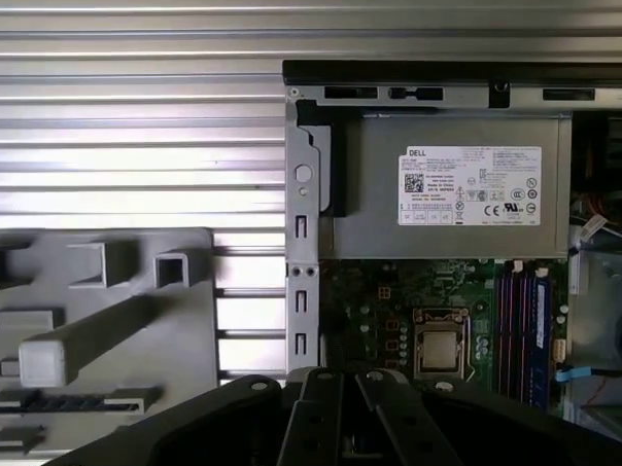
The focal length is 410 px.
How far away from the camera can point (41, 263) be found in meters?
0.37

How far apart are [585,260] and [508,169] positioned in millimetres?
218

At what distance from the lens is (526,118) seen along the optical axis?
21.9cm

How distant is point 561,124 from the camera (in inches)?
8.66

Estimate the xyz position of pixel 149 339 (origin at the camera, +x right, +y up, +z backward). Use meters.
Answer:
(-0.150, -0.100, -0.375)

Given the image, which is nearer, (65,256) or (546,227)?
(546,227)

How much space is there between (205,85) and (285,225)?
22.5 centimetres

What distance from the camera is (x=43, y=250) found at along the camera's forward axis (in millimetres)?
372

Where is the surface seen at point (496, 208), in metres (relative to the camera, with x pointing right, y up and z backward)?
(0.101, 0.013, -0.221)

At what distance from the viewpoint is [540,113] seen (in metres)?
0.22

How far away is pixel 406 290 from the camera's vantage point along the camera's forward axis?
1.202 feet

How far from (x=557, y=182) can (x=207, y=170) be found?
0.28 metres

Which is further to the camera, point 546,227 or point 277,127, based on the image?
point 277,127

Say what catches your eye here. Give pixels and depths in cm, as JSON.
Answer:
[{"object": "long dark strip", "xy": [63, 401], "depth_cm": 36.8}, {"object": "processor", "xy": [441, 350], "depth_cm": 36.4}, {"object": "grey fixture plate", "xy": [185, 328], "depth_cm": 37.5}]

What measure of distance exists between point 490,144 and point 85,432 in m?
0.42

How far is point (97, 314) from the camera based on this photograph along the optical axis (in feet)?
1.00

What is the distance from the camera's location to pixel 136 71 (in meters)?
0.37

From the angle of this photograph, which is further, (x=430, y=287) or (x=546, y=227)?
(x=430, y=287)
